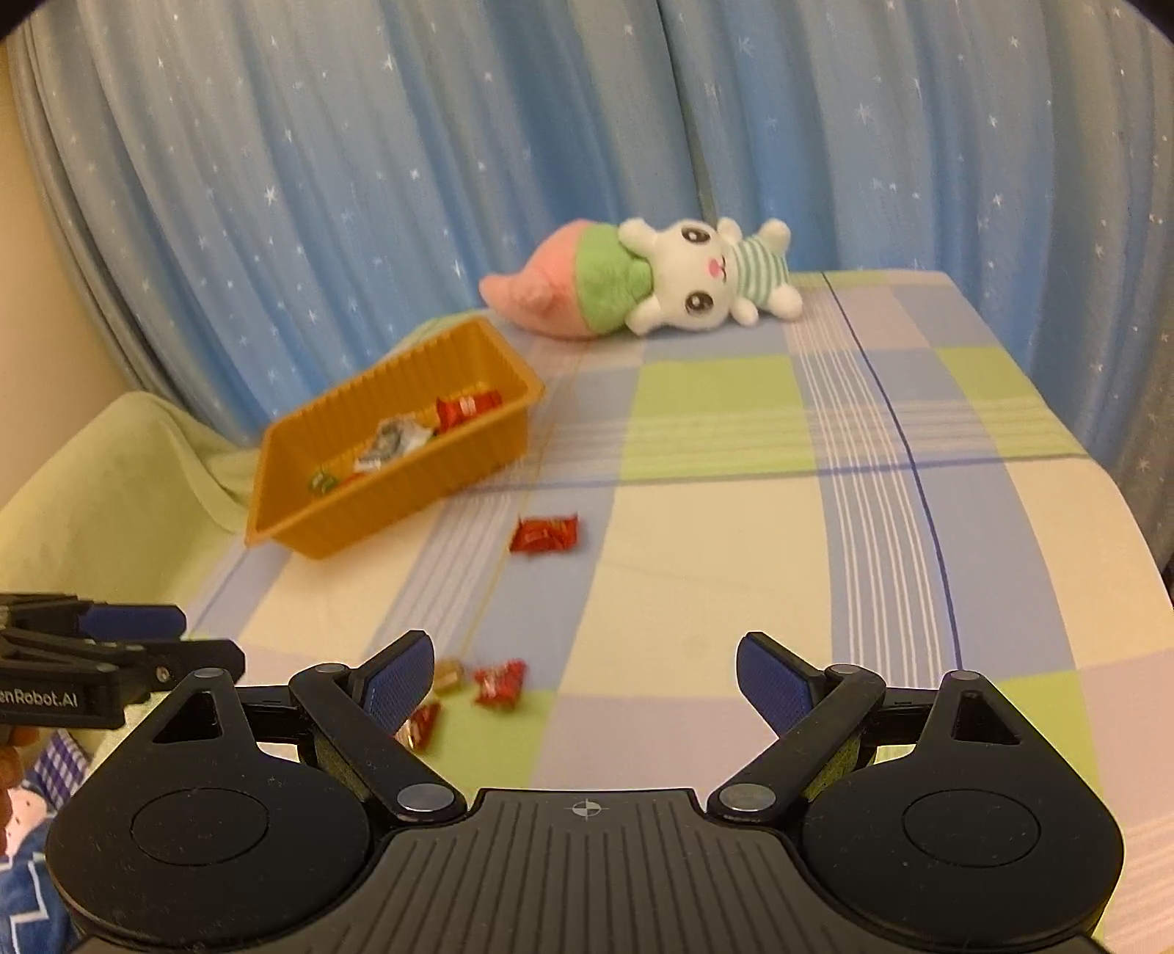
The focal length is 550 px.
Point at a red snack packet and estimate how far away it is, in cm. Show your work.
Pixel: (540, 534)
Edges: (513, 537), (578, 532)
Apparent size = sqrt((578 - 513)^2 + (537 - 532)^2) = 65 px
Actual size: about 4.5 cm
Depth = focal length * actual size / apparent size = 550 * 4.5 / 65 = 38.1 cm
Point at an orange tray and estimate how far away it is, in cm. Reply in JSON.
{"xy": [467, 359], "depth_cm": 56.3}
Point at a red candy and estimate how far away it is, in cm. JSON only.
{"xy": [499, 684], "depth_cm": 28.5}
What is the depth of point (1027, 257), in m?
0.580
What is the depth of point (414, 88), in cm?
61.4
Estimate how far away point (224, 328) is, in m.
1.003
